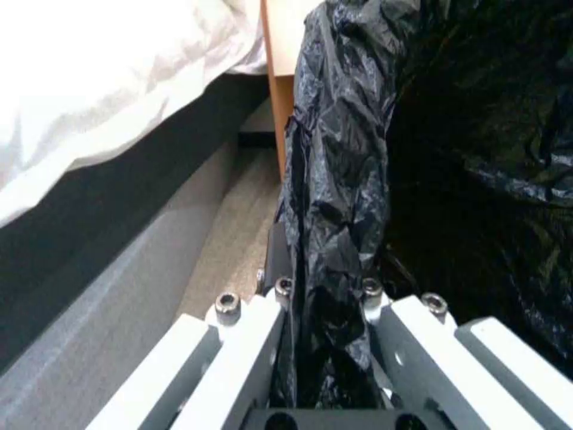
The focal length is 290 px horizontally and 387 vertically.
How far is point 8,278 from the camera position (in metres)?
0.305

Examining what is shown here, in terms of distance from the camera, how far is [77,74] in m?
0.304

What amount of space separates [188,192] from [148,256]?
0.180 m

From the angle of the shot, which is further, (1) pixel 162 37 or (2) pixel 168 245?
(2) pixel 168 245

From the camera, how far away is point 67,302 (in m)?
0.371

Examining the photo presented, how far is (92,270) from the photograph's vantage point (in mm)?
399

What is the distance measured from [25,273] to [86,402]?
5.97 inches

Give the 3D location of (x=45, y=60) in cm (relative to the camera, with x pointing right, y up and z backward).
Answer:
(-23.4, 11.4, -27.8)

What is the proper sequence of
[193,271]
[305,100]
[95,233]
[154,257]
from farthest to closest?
[193,271] → [154,257] → [95,233] → [305,100]

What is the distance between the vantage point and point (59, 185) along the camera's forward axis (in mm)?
331

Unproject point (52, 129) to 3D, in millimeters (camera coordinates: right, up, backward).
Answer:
(-237, 66, -289)

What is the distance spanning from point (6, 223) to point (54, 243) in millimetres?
74

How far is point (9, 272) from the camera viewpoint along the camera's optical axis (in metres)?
0.305

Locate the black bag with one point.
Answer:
(334,197)

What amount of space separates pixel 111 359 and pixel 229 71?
0.475 meters

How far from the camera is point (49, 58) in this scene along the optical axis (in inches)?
11.06

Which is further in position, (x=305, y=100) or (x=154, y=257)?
(x=154, y=257)

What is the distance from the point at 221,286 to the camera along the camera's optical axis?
2.117 ft
